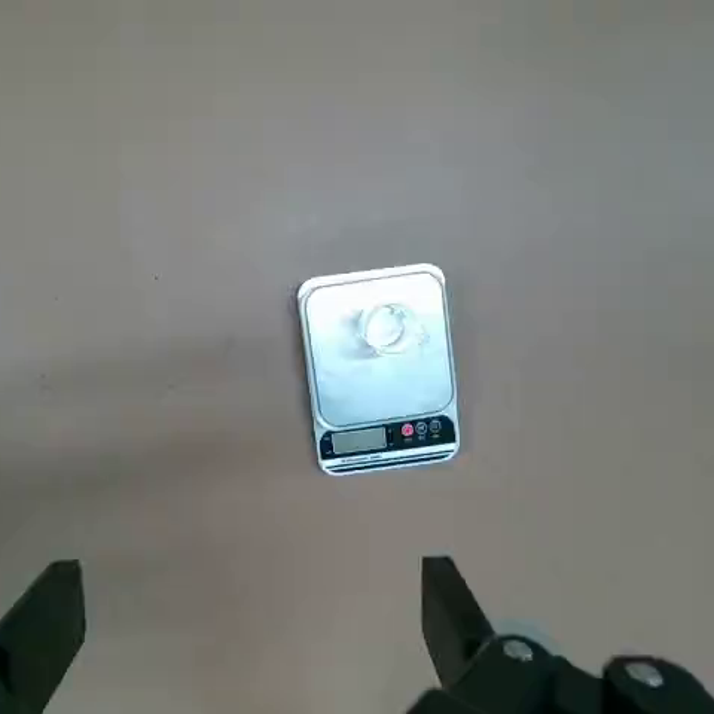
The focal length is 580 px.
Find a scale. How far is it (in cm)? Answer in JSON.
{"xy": [378, 345], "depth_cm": 56.0}
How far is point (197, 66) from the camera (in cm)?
55.6
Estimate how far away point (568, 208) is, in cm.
58.5
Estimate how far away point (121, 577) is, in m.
0.618
